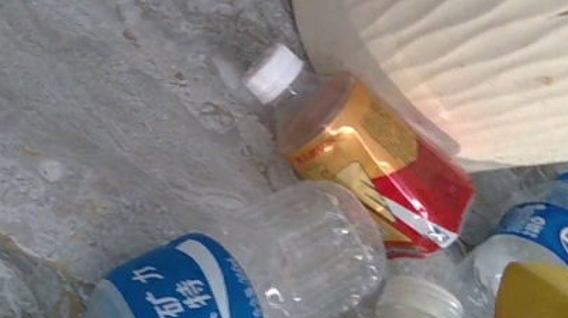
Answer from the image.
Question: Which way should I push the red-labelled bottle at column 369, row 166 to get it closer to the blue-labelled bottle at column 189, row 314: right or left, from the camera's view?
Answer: left

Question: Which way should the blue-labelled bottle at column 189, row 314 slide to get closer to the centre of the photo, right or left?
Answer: right

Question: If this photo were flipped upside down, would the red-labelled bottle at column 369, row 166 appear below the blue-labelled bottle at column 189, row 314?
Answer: yes

